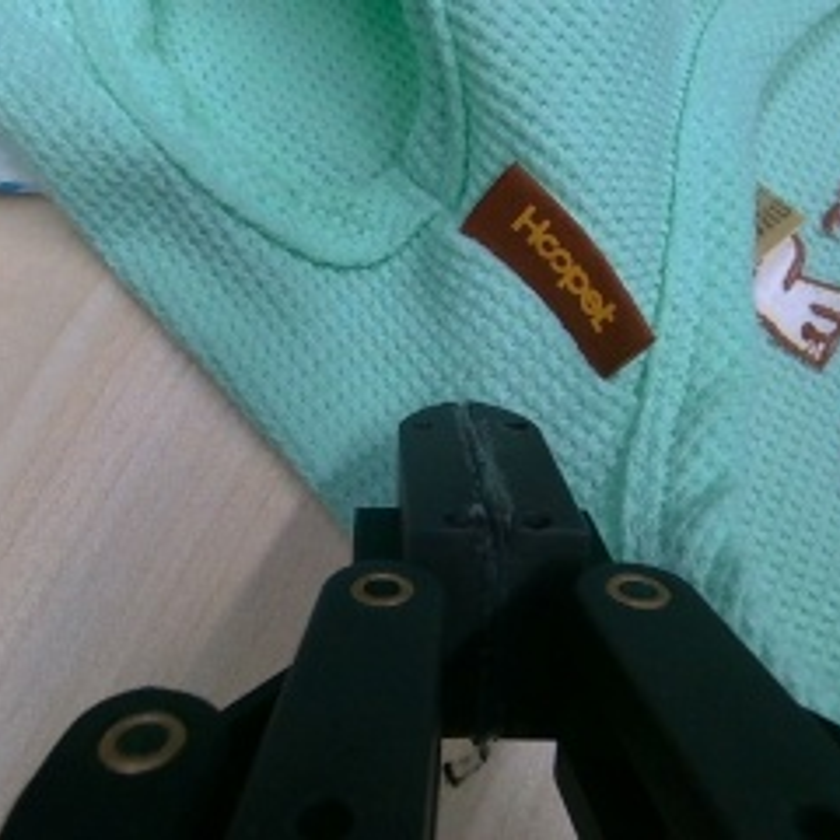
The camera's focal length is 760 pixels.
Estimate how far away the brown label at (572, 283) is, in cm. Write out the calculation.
Real size: about 3.0 cm
Edges: (488, 193), (637, 351)
Size in the image = sqrt((637 - 488)^2 + (351 - 193)^2) = 217 px
Distance from the camera = focal length * real size / size in the image = 760 * 3.0 / 217 = 10.5 cm
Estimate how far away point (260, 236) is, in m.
0.102
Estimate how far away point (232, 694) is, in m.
0.106
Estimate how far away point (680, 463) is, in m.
0.097
